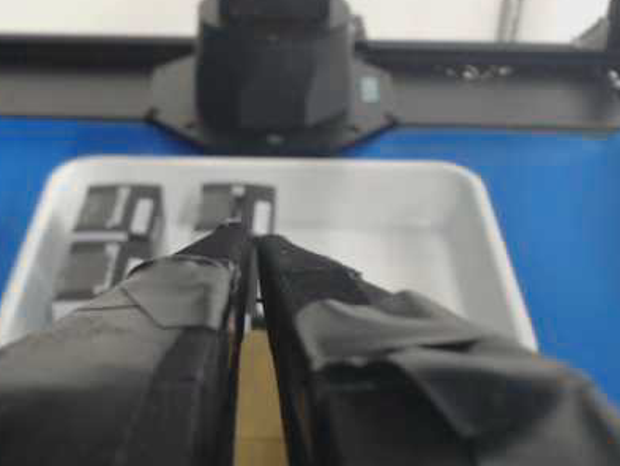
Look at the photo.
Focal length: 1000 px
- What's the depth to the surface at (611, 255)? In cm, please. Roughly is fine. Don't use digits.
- Sixty-seven centimetres
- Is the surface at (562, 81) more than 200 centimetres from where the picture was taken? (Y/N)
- N
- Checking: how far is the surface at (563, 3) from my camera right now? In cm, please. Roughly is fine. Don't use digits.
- One hundred twenty-six centimetres
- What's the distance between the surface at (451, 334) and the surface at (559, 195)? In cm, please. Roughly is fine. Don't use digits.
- Sixty-seven centimetres
